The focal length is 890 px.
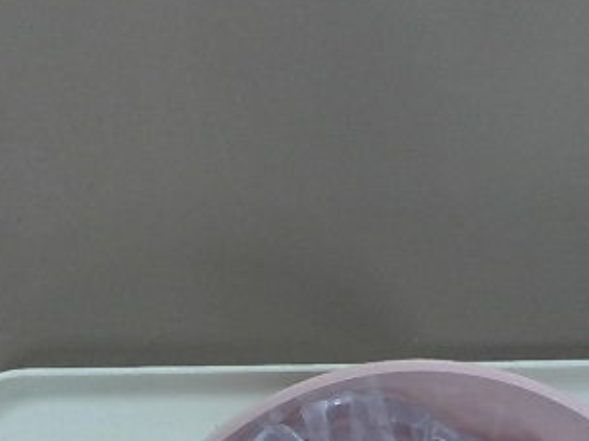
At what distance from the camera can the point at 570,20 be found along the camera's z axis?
386 mm

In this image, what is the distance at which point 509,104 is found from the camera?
0.380m

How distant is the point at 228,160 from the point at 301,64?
0.051m

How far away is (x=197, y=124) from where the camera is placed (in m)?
0.372

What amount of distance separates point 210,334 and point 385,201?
90mm

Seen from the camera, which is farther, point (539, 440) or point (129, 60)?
point (129, 60)

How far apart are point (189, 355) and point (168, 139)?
89 mm

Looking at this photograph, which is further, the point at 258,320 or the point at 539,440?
the point at 258,320

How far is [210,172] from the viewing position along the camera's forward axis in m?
0.369

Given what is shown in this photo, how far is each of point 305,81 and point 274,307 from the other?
95 millimetres

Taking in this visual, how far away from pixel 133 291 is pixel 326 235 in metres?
0.081

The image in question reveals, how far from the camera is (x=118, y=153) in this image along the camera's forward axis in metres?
0.368

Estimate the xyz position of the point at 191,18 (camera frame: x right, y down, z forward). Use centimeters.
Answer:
(-4.3, -8.5, 37.8)

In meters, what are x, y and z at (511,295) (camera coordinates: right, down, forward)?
(0.090, 0.031, 0.368)

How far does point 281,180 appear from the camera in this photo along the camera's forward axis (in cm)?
37.0

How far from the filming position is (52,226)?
0.362m

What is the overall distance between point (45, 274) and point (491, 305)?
18.2cm

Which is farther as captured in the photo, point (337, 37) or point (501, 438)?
point (337, 37)

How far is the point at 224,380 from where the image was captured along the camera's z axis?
0.353m

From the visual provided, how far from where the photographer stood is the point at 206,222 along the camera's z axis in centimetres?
36.6

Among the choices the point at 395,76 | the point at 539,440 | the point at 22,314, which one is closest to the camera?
the point at 539,440

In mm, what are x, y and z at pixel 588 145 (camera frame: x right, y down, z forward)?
(126, -32, 379)

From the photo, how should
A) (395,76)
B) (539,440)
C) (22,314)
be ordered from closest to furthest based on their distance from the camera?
(539,440) < (22,314) < (395,76)
